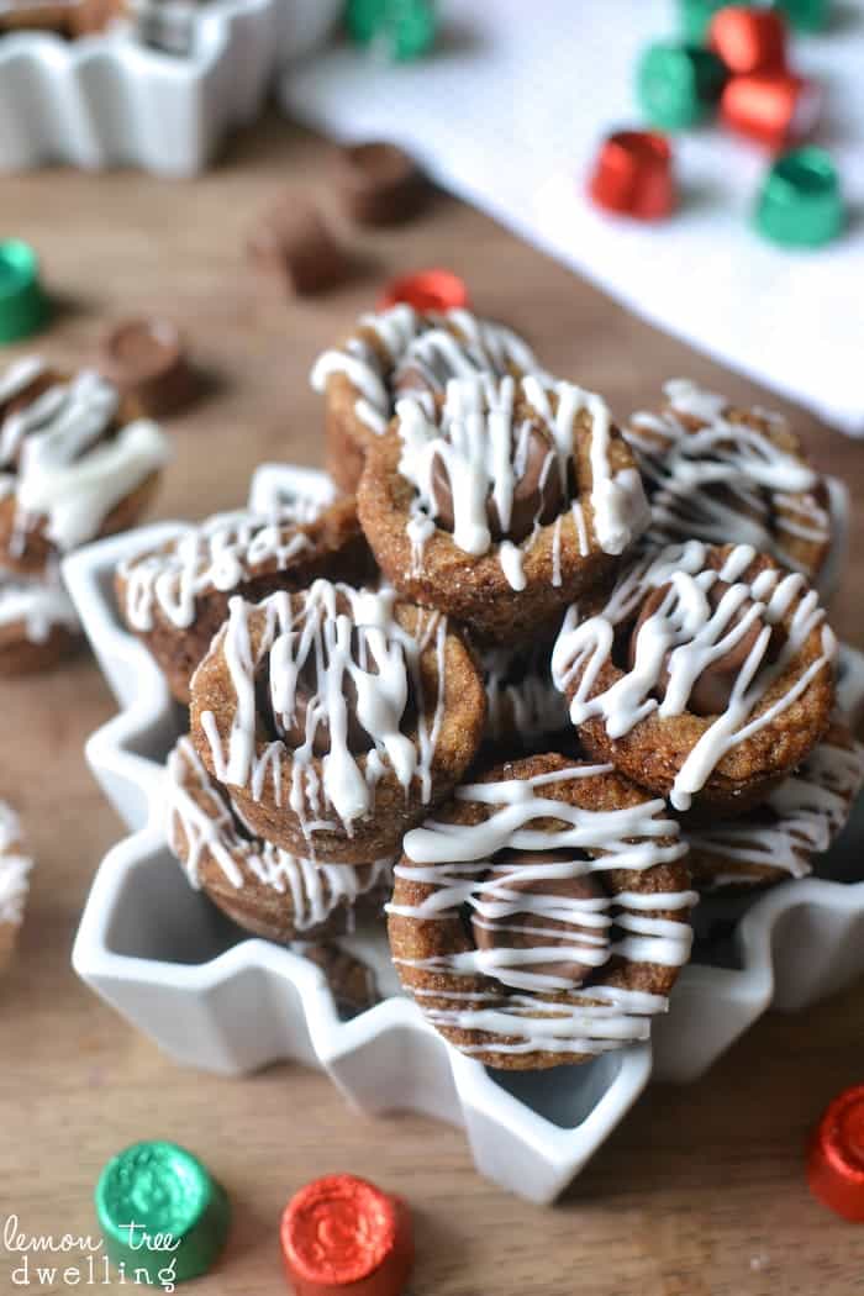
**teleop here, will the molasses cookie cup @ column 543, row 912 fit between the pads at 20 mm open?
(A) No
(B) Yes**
(A) No

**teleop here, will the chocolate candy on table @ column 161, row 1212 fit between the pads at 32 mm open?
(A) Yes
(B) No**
(A) Yes

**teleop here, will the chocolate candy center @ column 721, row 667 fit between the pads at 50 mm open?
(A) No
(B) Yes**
(B) Yes

